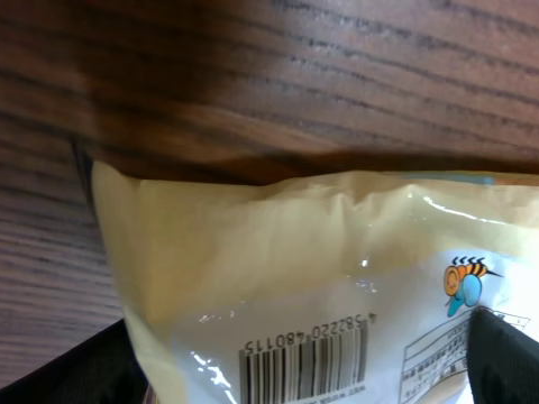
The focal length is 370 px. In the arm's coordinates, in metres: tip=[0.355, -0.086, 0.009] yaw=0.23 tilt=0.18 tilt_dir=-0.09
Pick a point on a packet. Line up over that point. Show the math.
Packet: pixel (303, 282)
Going straight down, the gripper lands at: (299, 331)
Offset right in the image ≈ -0.001 m
Offset up in the image ≈ 0.023 m
Image right, in the arm's axes = (cos(yaw), sin(yaw)) = (cos(0.23), sin(0.23)) = (0.974, 0.228)
Image up, in the arm's axes = (-sin(yaw), cos(yaw)) = (-0.228, 0.974)
Move = offset right × image right + offset up × image up = -0.001 × (0.974, 0.228) + 0.023 × (-0.228, 0.974) = (-0.006, 0.022) m
Target = tip + move = (0.355, -0.086) + (-0.006, 0.022) = (0.349, -0.064) m
Length of the move = √((-0.006)² + 0.022²) = 0.023 m
Lined up before the move (within 0.02 m)? 0.023 ≥ 0.02, so no
